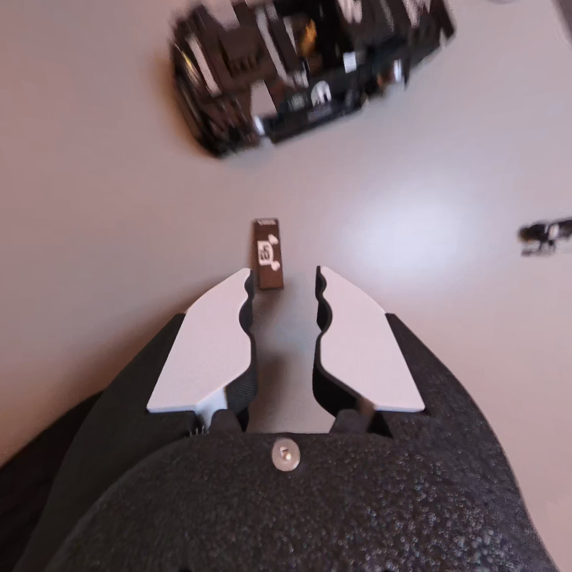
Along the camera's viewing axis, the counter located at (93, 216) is fifteen centimetres out.
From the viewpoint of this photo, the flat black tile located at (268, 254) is sixteen centimetres away.
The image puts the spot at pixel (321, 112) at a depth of sixteen centimetres.
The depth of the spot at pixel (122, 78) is fifteen centimetres.
